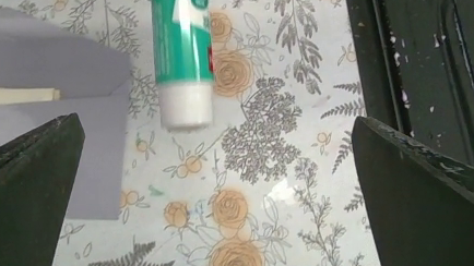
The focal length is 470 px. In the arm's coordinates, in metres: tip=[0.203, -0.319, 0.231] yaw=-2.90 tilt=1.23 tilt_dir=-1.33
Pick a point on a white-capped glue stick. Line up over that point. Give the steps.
White-capped glue stick: pixel (184, 64)
Going straight down, the gripper lands at: (212, 128)
Error right in the image ~ -0.010 m
Error up in the image ~ 0.018 m
Image right, in the arm's axes = (cos(yaw), sin(yaw)) = (cos(-2.90), sin(-2.90)) = (-0.971, -0.239)
Image up, in the arm's axes = (-sin(yaw), cos(yaw)) = (0.239, -0.971)
Move = error right * image right + error up * image up = -0.010 * (-0.971, -0.239) + 0.018 * (0.239, -0.971) = (0.014, -0.015) m
Goal = tip + move = (0.203, -0.319) + (0.014, -0.015) = (0.217, -0.334) m
Distance to move = sqrt(0.014**2 + (-0.015)**2) = 0.021 m
Lined up to begin with (within 0.02 m)? 0.021 >= 0.02, so no
